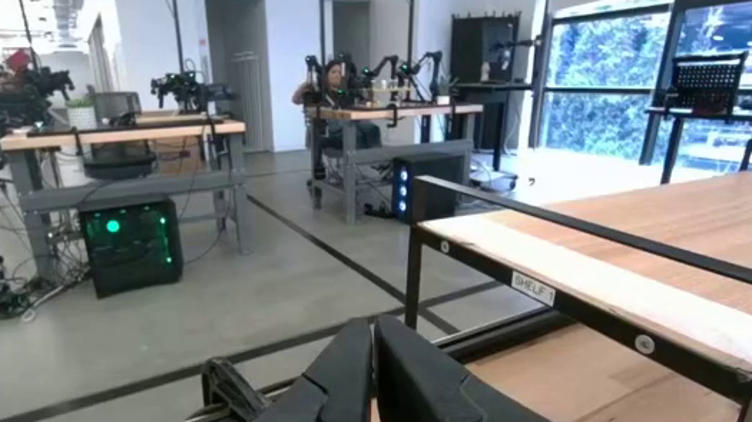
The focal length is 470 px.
The approach depth from the fingertips to the black frame rail is about 1.5 inches.
Taken left-right from the claw, the black frame rail is located 5.2 inches to the right.
In the gripper frame, the vertical correction needed to align with the black frame rail is 1.6 inches down.
